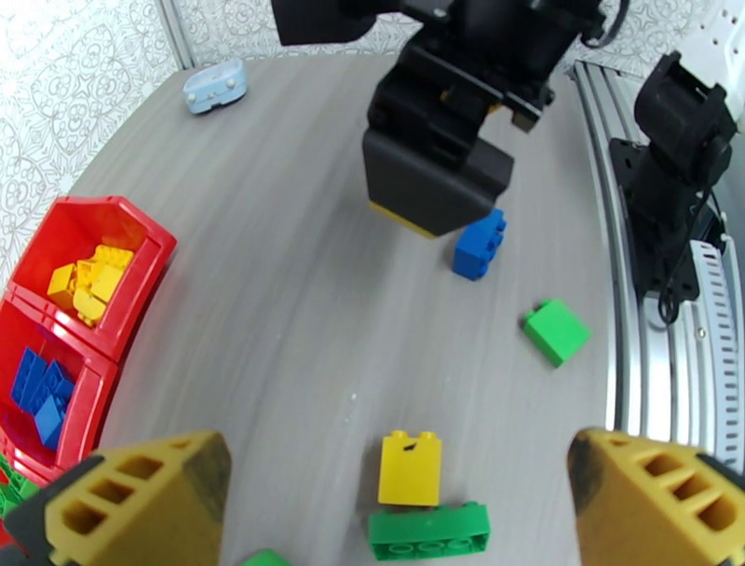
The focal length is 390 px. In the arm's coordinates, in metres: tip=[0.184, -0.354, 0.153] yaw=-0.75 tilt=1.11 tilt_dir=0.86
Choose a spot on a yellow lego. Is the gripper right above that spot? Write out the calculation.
Yellow lego: at (410, 463)
Where the gripper would land: (411, 488)
Error right in the image ≈ 0.000 m
Error up in the image ≈ 0.015 m
Image right, in the arm's axes = (cos(yaw), sin(yaw)) = (cos(-0.75), sin(-0.75)) = (0.732, -0.682)
Image up, in the arm's axes = (-sin(yaw), cos(yaw)) = (0.682, 0.732)
Move = error right × image right + error up × image up = 0.000 × (0.732, -0.682) + 0.015 × (0.682, 0.732) = (0.010, 0.011) m
Target = tip + move = (0.184, -0.354) + (0.010, 0.011) = (0.194, -0.343) m
Distance to move = √(0.010² + 0.011²) = 0.015 m
Lined up (within 0.02 m)? 0.015 < 0.02, so yes
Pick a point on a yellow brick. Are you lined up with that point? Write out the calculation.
Yellow brick: at (110, 276)
Where the gripper would land: (411, 488)
Error right in the image ≈ -0.257 m
Error up in the image ≈ 0.146 m
Image right, in the arm's axes = (cos(yaw), sin(yaw)) = (cos(-0.75), sin(-0.75)) = (0.732, -0.682)
Image up, in the arm's axes = (-sin(yaw), cos(yaw)) = (0.682, 0.732)
Move = error right × image right + error up × image up = -0.257 × (0.732, -0.682) + 0.146 × (0.682, 0.732) = (-0.089, 0.282) m
Target = tip + move = (0.184, -0.354) + (-0.089, 0.282) = (0.095, -0.072) m
Distance to move = √((-0.089)² + 0.282²) = 0.296 m
Lined up (within 0.02 m)? 0.296 ≥ 0.02, so no
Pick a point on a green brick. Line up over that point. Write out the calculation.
Green brick: at (554, 329)
Where the gripper would land: (411, 488)
Error right in the image ≈ 0.098 m
Error up in the image ≈ 0.096 m
Image right, in the arm's axes = (cos(yaw), sin(yaw)) = (cos(-0.75), sin(-0.75)) = (0.732, -0.682)
Image up, in the arm's axes = (-sin(yaw), cos(yaw)) = (0.682, 0.732)
Move = error right × image right + error up × image up = 0.098 × (0.732, -0.682) + 0.096 × (0.682, 0.732) = (0.137, 0.003) m
Target = tip + move = (0.184, -0.354) + (0.137, 0.003) = (0.321, -0.351) m
Distance to move = √(0.137² + 0.003²) = 0.137 m
Lined up to begin with (within 0.02 m)? 0.137 ≥ 0.02, so no
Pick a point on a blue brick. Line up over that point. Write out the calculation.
Blue brick: at (477, 246)
Where the gripper would land: (411, 488)
Error right in the image ≈ 0.050 m
Error up in the image ≈ 0.155 m
Image right, in the arm's axes = (cos(yaw), sin(yaw)) = (cos(-0.75), sin(-0.75)) = (0.732, -0.682)
Image up, in the arm's axes = (-sin(yaw), cos(yaw)) = (0.682, 0.732)
Move = error right × image right + error up × image up = 0.050 × (0.732, -0.682) + 0.155 × (0.682, 0.732) = (0.142, 0.079) m
Target = tip + move = (0.184, -0.354) + (0.142, 0.079) = (0.326, -0.275) m
Distance to move = √(0.142² + 0.079²) = 0.162 m
Lined up to begin with (within 0.02 m)? 0.162 ≥ 0.02, so no
